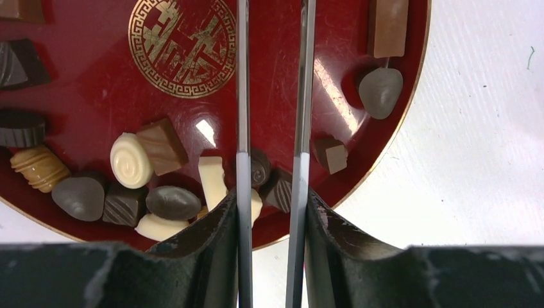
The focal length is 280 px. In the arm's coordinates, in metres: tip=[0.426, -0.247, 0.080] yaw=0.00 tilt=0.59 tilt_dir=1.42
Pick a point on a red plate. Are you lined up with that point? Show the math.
Red plate: at (110, 93)
Going straight down, the gripper lands at: (266, 158)
Error right in the image ≈ -0.102 m
Error up in the image ≈ 0.047 m
Image right, in the arm's axes = (cos(yaw), sin(yaw)) = (cos(0.00), sin(0.00)) = (1.000, 0.000)
Image up, in the arm's axes = (-sin(yaw), cos(yaw)) = (0.000, 1.000)
Move = error right × image right + error up × image up = -0.102 × (1.000, 0.000) + 0.047 × (0.000, 1.000) = (-0.102, 0.047) m
New position = tip + move = (0.426, -0.247) + (-0.102, 0.047) = (0.324, -0.200) m
Distance to move = √((-0.102)² + 0.047²) = 0.112 m
Lined up (within 0.02 m)? 0.112 ≥ 0.02, so no
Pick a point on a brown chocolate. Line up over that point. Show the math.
Brown chocolate: at (157, 136)
Going straight down, the gripper lands at: (266, 158)
Error right in the image ≈ -0.071 m
Error up in the image ≈ 0.021 m
Image right, in the arm's axes = (cos(yaw), sin(yaw)) = (cos(0.00), sin(0.00)) = (1.000, 0.000)
Image up, in the arm's axes = (-sin(yaw), cos(yaw)) = (0.000, 1.000)
Move = error right × image right + error up × image up = -0.071 × (1.000, 0.000) + 0.021 × (0.000, 1.000) = (-0.071, 0.021) m
New position = tip + move = (0.426, -0.247) + (-0.071, 0.021) = (0.355, -0.226) m
Distance to move = √((-0.071)² + 0.021²) = 0.074 m
Lined up before the move (within 0.02 m)? 0.074 ≥ 0.02, so no
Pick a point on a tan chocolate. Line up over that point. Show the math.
Tan chocolate: at (34, 162)
Going straight down, the gripper lands at: (266, 158)
Error right in the image ≈ -0.150 m
Error up in the image ≈ 0.006 m
Image right, in the arm's axes = (cos(yaw), sin(yaw)) = (cos(0.00), sin(0.00)) = (1.000, 0.000)
Image up, in the arm's axes = (-sin(yaw), cos(yaw)) = (0.000, 1.000)
Move = error right × image right + error up × image up = -0.150 × (1.000, 0.000) + 0.006 × (0.000, 1.000) = (-0.150, 0.006) m
New position = tip + move = (0.426, -0.247) + (-0.150, 0.006) = (0.276, -0.241) m
Distance to move = √((-0.150)² + 0.006²) = 0.150 m
Lined up before the move (within 0.02 m)? 0.150 ≥ 0.02, so no
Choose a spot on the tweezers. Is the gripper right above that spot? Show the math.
Tweezers: at (301, 158)
Going straight down, the gripper lands at: (266, 158)
Error right in the image ≈ 0.008 m
Error up in the image ≈ 0.027 m
Image right, in the arm's axes = (cos(yaw), sin(yaw)) = (cos(0.00), sin(0.00)) = (1.000, 0.000)
Image up, in the arm's axes = (-sin(yaw), cos(yaw)) = (0.000, 1.000)
Move = error right × image right + error up × image up = 0.008 × (1.000, 0.000) + 0.027 × (0.000, 1.000) = (0.008, 0.027) m
New position = tip + move = (0.426, -0.247) + (0.008, 0.027) = (0.434, -0.220) m
Distance to move = √(0.008² + 0.027²) = 0.028 m
Lined up (within 0.02 m)? 0.028 ≥ 0.02, so no
